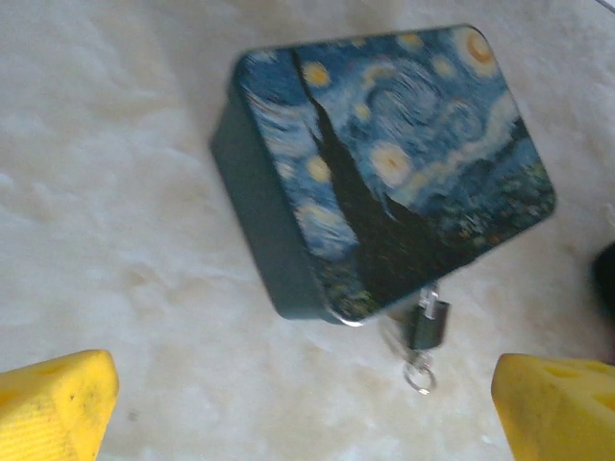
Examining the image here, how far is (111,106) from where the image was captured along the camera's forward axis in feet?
0.692

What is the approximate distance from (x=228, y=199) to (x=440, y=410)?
0.198 metres

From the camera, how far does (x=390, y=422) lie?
0.775ft

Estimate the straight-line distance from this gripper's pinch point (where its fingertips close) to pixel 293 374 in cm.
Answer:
13.4

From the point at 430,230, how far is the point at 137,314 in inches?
6.04

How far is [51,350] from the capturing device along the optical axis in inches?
6.93

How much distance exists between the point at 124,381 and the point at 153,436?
0.031 metres

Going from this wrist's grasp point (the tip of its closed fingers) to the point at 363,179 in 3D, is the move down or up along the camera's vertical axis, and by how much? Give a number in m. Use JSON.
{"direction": "up", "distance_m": 0.059}

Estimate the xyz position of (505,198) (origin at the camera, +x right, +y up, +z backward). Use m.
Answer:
(0.115, 0.020, -0.210)

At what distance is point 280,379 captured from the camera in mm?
215

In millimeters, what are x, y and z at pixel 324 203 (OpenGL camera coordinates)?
(10, 13, -164)

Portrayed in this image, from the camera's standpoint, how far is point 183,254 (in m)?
0.209

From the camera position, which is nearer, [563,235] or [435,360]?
[435,360]

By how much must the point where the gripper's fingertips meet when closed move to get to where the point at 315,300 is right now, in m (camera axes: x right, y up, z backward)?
(0.005, 0.006, -0.069)

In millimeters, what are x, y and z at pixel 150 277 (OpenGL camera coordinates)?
(-80, -23, -200)

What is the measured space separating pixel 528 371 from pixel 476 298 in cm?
22.2

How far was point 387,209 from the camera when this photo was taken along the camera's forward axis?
0.579ft

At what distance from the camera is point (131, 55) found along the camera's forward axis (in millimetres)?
222

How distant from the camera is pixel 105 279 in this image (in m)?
0.191

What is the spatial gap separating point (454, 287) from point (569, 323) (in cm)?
12.9

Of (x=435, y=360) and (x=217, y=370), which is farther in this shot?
(x=435, y=360)

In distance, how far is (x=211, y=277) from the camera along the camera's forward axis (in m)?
0.212

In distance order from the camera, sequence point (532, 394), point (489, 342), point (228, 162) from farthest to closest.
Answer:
point (489, 342)
point (228, 162)
point (532, 394)

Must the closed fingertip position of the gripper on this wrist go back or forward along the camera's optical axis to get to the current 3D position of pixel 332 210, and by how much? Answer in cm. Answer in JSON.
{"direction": "forward", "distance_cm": 7.1}

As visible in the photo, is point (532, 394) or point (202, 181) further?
point (202, 181)

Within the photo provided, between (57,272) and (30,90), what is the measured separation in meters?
0.097

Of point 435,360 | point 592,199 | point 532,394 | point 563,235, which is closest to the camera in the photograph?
point 532,394
